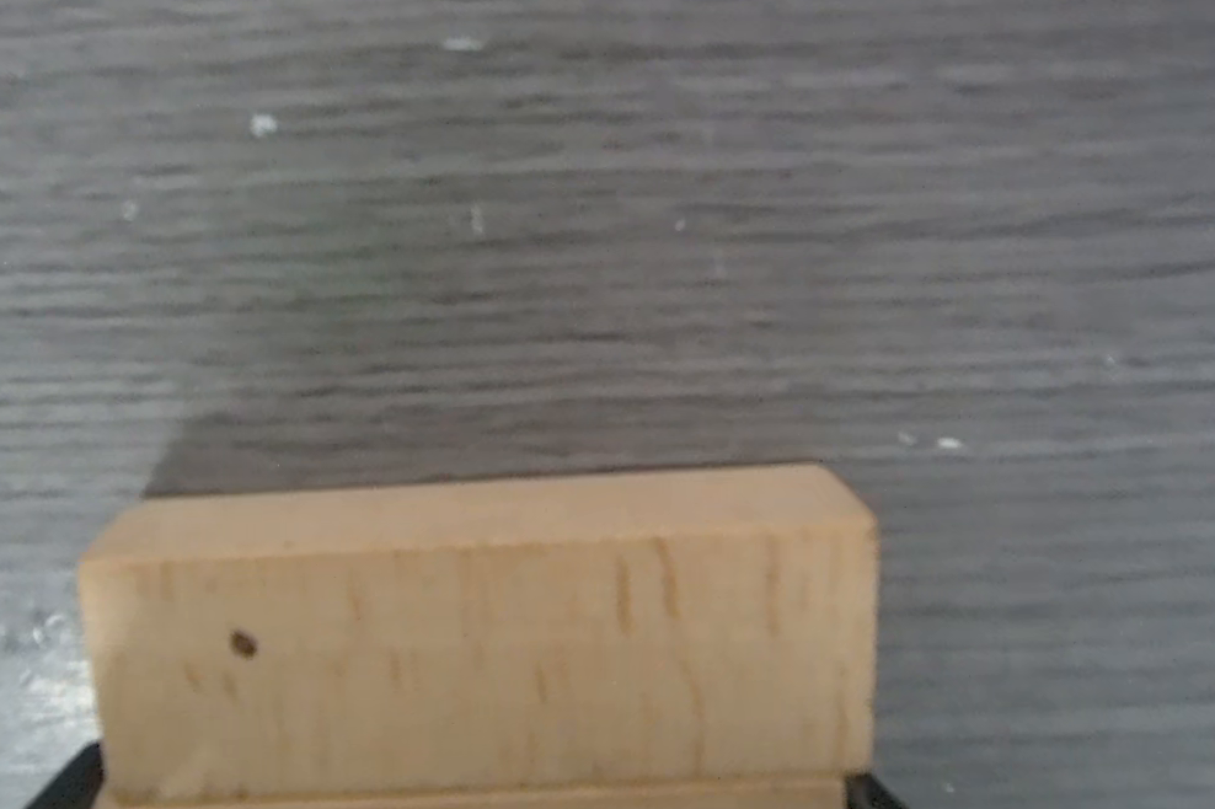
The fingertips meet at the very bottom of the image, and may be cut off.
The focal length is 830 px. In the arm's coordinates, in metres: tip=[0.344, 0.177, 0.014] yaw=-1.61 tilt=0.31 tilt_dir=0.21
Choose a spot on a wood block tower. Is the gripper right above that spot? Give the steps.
Wood block tower: pixel (480, 652)
Spot straight below the gripper: (482, 791)
Error right in the image ≈ 0.000 m
Error up in the image ≈ 0.024 m
Image right, in the arm's axes = (cos(yaw), sin(yaw)) = (cos(-1.61), sin(-1.61)) = (-0.039, -0.999)
Image up, in the arm's axes = (-sin(yaw), cos(yaw)) = (0.999, -0.039)
Move = error right × image right + error up × image up = 0.000 × (-0.039, -0.999) + 0.024 × (0.999, -0.039) = (0.024, -0.001) m
New position = tip + move = (0.344, 0.177) + (0.024, -0.001) = (0.368, 0.176) m
Distance to move = √(0.024² + (-0.001)²) = 0.024 m
Lined up (within 0.02 m)? 0.024 ≥ 0.02, so no
